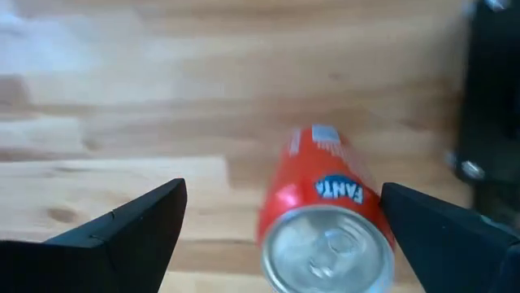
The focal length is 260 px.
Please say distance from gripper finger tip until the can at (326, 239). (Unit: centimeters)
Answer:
2.3 cm.
